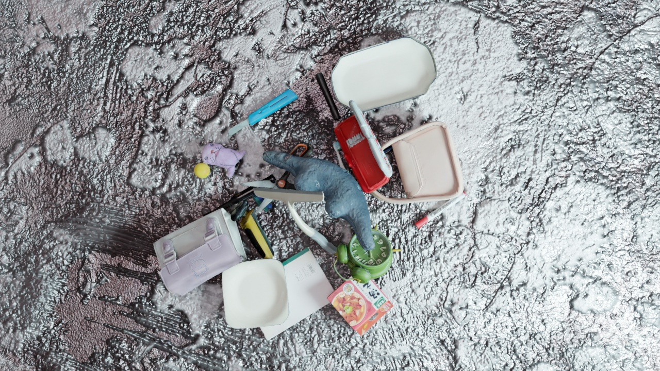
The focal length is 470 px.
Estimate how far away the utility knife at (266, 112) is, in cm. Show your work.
Opposite edges: (228, 133), (294, 92)
Actual span across the view ≈ 20.5 cm
Span in pixels = √((294 - 228)² + (133 - 92)²) = 78 px
Depth = focal length × actual span / span in pixels = 470 × 20.5 / 78 = 123.5 cm
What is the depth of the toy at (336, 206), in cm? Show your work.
Opposite edges: (265, 151), (374, 247)
Actual span across the view ≈ 34.7 cm
Span in pixels = √((374 - 265)² + (247 - 151)²) = 145 px
Depth = focal length × actual span / span in pixels = 470 × 34.7 / 145 = 112.5 cm
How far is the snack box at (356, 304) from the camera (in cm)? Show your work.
Opposite edges: (343, 282), (377, 321)
Actual span across the view ≈ 12.6 cm
Span in pixels = √((377 - 343)² + (321 - 282)²) = 52 px
Depth = focal length × actual span / span in pixels = 470 × 12.6 / 52 = 113.9 cm
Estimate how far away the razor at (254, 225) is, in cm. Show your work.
Opposite edges: (236, 206), (273, 254)
Actual span across the view ≈ 15.6 cm
Span in pixels = √((273 - 236)² + (254 - 206)²) = 61 px
Depth = focal length × actual span / span in pixels = 470 × 15.6 / 61 = 120.2 cm
